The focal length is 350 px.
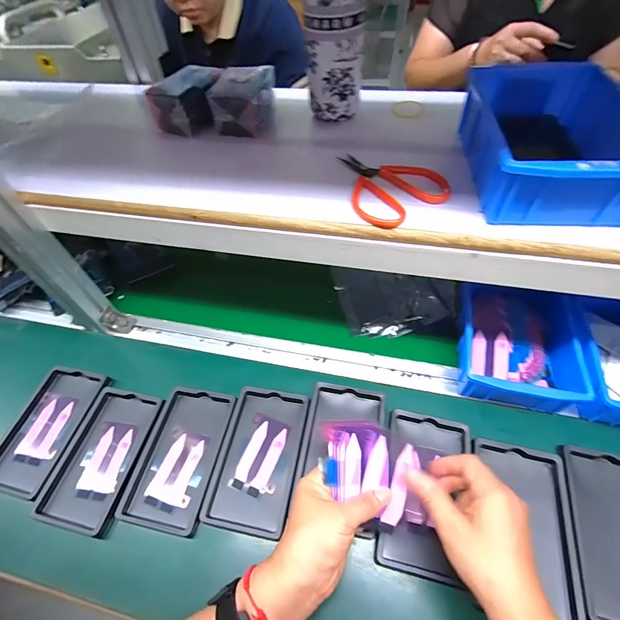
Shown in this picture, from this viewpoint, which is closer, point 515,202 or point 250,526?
point 515,202

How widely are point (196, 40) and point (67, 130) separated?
56.5cm

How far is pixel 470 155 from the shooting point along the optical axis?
37.0cm

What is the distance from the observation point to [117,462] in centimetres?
43.2

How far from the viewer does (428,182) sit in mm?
349

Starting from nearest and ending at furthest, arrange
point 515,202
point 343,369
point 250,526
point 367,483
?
point 515,202 → point 367,483 → point 250,526 → point 343,369

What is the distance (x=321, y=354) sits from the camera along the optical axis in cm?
51.2

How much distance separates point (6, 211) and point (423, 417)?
1.739ft

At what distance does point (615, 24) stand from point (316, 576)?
1.10 metres

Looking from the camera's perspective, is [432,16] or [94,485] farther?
[432,16]

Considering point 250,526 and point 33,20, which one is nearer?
point 250,526

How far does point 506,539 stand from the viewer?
26.8 cm

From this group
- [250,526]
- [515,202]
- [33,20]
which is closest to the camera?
[515,202]

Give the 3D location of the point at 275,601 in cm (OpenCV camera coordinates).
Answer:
(-2.7, 22.9, 27.4)

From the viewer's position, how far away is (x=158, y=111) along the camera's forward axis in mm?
437

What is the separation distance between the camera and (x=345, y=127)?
1.492 feet

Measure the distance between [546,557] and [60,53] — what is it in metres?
1.40

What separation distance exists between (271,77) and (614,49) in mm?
804

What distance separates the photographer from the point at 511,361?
0.45 meters

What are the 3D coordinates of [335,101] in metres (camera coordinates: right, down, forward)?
(0.031, -0.253, 0.423)

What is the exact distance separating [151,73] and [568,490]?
0.80m

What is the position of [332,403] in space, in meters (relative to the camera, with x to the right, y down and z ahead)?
(0.029, 0.121, 0.450)

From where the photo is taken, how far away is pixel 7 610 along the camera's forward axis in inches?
34.15
